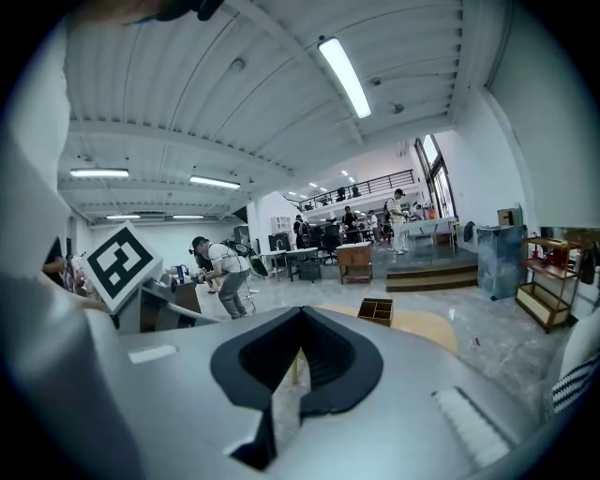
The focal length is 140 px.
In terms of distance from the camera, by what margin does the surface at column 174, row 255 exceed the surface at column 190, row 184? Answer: 99cm.
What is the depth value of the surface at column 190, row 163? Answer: 225cm.
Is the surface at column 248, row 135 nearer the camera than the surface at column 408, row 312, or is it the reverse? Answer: The surface at column 408, row 312.
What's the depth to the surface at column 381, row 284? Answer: 228cm.
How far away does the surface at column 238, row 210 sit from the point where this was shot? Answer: 522cm.
